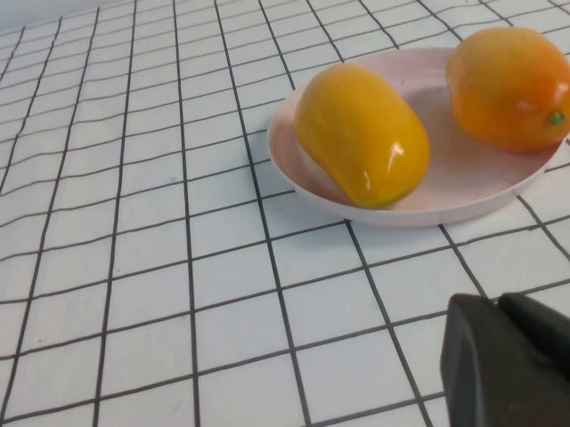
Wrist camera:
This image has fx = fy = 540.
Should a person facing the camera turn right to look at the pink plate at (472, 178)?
no
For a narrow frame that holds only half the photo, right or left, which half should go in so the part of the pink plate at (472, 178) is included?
right
